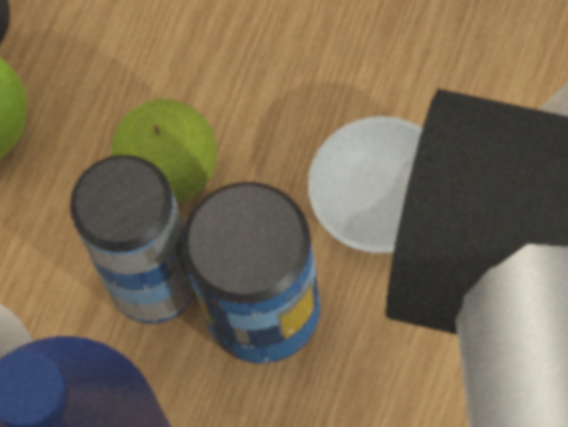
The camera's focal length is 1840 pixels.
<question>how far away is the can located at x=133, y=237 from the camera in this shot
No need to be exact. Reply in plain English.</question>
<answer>I'd say 928 millimetres.</answer>
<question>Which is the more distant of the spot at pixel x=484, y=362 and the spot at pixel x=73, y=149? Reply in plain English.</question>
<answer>The spot at pixel x=73, y=149 is further away.</answer>
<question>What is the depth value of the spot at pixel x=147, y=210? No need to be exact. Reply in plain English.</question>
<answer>Roughly 933 millimetres.</answer>
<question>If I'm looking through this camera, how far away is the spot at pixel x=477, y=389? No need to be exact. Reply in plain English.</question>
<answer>That's 695 millimetres.</answer>
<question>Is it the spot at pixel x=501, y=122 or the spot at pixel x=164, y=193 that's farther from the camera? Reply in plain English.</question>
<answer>Probably the spot at pixel x=164, y=193.</answer>
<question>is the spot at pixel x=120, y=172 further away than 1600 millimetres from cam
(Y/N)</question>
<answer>N</answer>
